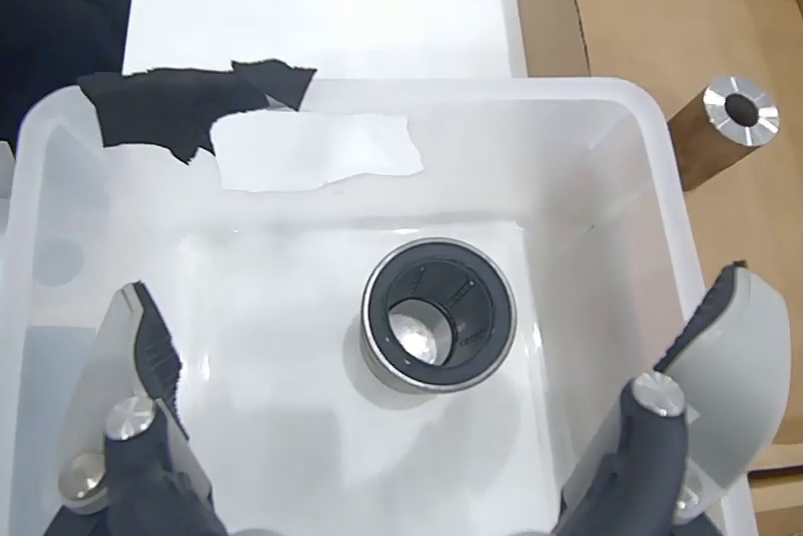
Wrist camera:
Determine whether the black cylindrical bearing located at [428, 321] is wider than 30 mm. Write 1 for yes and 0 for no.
1
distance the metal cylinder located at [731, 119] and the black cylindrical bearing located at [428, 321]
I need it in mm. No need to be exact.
166
